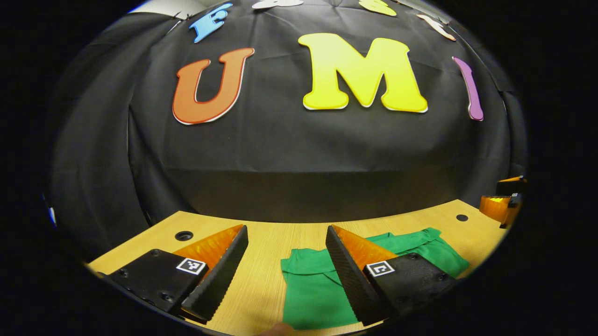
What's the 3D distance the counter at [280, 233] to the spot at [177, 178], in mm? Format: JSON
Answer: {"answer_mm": 448}
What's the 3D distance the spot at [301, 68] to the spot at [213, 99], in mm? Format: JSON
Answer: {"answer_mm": 274}
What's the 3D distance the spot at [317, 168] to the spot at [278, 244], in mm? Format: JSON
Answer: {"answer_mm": 246}
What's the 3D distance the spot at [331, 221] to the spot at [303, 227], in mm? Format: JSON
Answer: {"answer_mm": 87}
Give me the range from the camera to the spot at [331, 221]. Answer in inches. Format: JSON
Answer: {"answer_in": 17.0}
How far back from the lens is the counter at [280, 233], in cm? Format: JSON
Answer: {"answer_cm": 39.2}
